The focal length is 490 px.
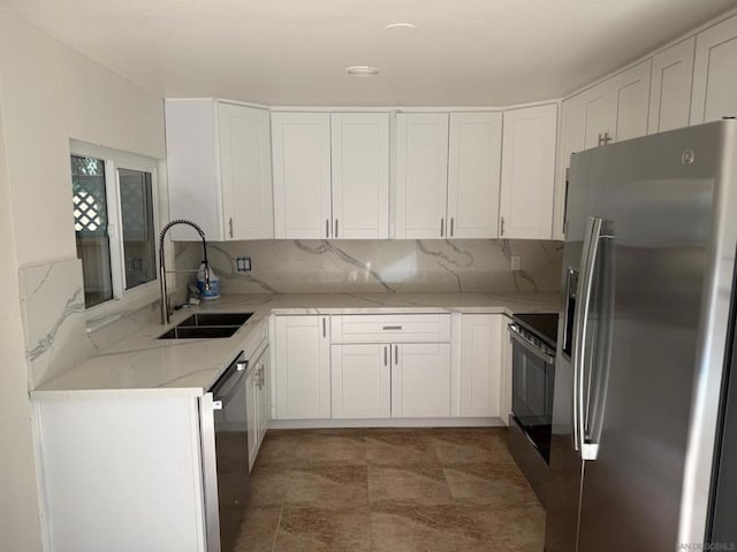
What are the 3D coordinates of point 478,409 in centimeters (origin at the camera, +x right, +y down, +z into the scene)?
(75, 91, 336)

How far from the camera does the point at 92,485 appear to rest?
1812 millimetres

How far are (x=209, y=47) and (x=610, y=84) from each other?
1913 millimetres

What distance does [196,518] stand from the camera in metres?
1.83

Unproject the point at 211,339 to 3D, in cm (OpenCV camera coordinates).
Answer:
(-78, 32, 246)

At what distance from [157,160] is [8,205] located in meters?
1.47

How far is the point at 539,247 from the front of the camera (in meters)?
3.81

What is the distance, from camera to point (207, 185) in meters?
3.13

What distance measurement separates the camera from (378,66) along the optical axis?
2.34 m

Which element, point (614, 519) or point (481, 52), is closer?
point (614, 519)

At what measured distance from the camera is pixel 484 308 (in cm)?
327

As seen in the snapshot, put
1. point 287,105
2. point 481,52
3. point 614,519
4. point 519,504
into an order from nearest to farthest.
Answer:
point 614,519
point 481,52
point 519,504
point 287,105

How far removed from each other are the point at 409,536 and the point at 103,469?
1.36 m

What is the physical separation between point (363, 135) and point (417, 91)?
588 millimetres

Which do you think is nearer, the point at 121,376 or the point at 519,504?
the point at 121,376

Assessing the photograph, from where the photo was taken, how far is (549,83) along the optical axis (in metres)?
2.70

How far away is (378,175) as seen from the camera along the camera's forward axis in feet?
11.2

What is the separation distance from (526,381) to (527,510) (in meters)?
0.68

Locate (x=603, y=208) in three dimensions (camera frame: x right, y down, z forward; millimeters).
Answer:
(731, -209, 1533)

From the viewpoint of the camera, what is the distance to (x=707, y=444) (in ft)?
3.79

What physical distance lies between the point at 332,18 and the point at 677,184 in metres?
1.23

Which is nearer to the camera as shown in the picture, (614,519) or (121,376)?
(614,519)

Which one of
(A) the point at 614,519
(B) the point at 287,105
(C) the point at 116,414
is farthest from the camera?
(B) the point at 287,105
